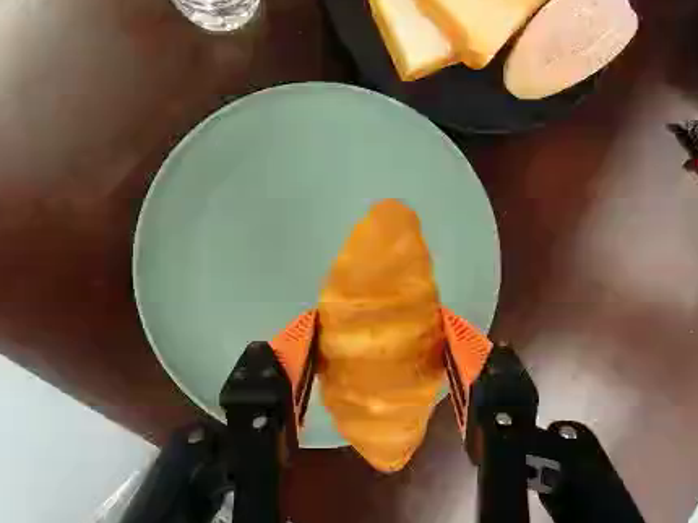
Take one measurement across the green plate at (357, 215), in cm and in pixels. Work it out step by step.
Real size ≈ 24.9 cm
Edges: (135, 288), (478, 177)
Apparent size = √((478 − 135)² + (288 − 177)²) = 361 px
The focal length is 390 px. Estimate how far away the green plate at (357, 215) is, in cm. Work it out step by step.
Distance from the camera = focal length × real size / apparent size = 390 × 24.9 / 361 = 26.9 cm
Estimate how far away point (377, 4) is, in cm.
27.9
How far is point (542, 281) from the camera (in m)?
0.325
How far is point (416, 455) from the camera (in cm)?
30.2
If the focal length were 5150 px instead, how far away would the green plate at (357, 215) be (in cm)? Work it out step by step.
Distance from the camera = focal length × real size / apparent size = 5150 × 24.9 / 361 = 355.2 cm
